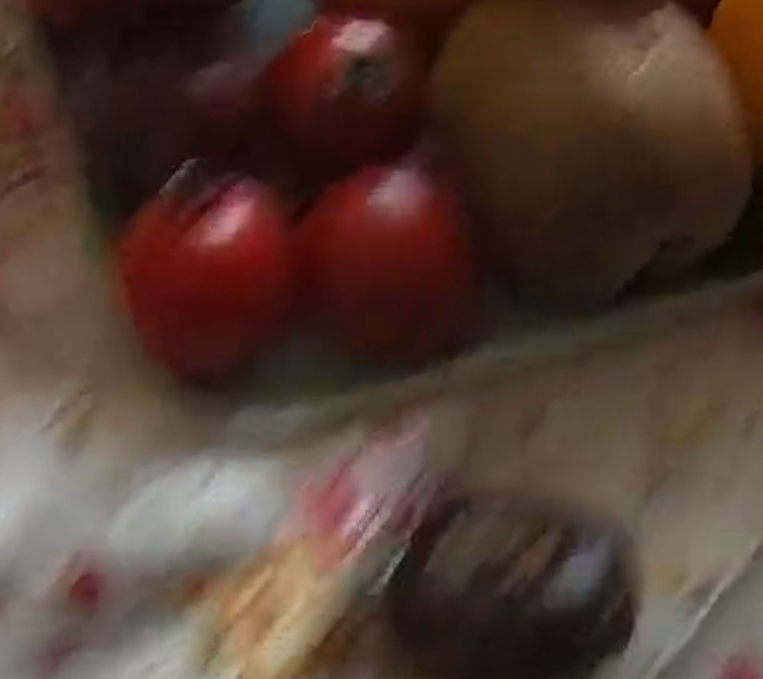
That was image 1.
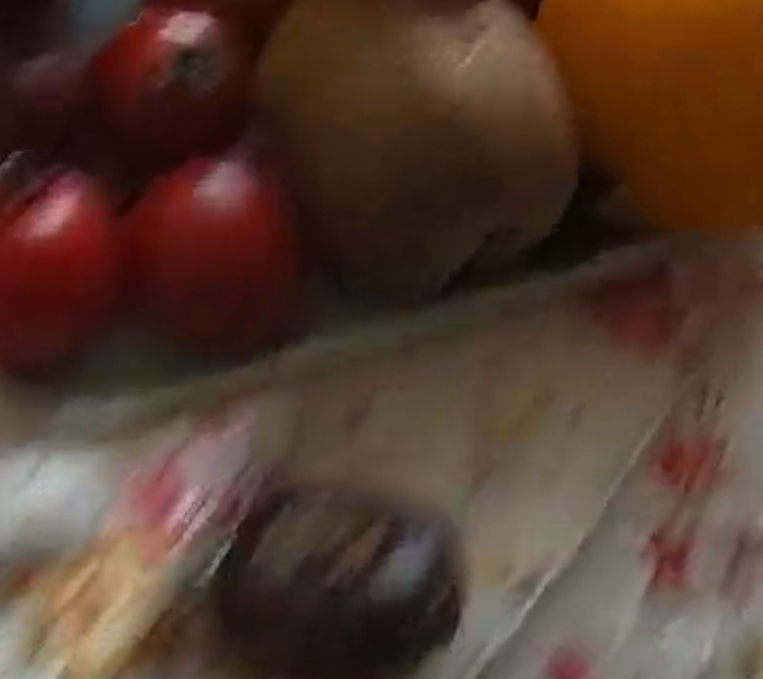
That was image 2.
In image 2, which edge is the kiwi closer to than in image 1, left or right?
left
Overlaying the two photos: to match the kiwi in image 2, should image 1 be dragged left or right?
left
